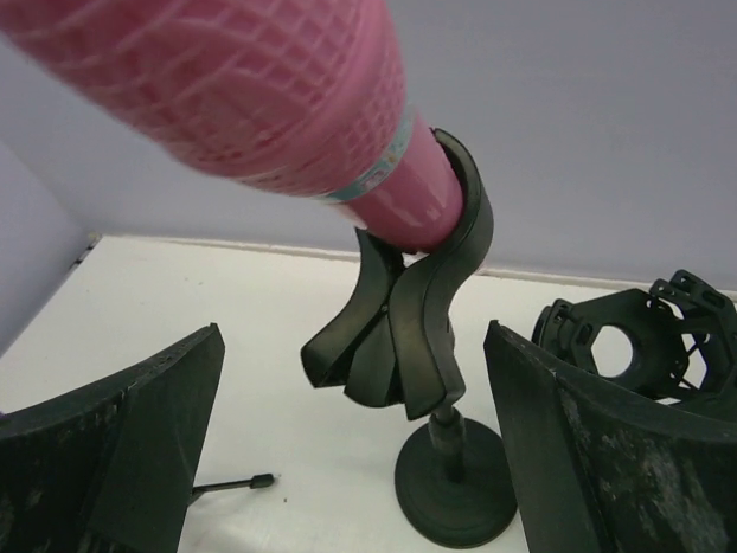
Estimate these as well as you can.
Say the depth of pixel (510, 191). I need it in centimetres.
48.5 centimetres
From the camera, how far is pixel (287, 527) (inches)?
16.4 inches
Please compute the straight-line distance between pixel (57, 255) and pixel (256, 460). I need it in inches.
20.4 inches
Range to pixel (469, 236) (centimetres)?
16.7 centimetres
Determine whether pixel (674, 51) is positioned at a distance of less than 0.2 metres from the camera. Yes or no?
No
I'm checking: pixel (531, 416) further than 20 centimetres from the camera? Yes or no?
No
